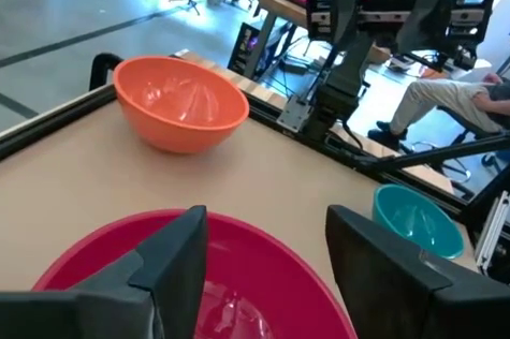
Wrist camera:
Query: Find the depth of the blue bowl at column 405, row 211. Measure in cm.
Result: Approx. 62.9 cm.
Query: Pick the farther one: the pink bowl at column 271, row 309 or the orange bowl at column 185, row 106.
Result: The orange bowl.
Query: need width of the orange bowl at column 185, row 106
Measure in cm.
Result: Approx. 21.1 cm.
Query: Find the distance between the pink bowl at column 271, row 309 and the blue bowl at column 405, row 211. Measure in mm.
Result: Approx. 390 mm.
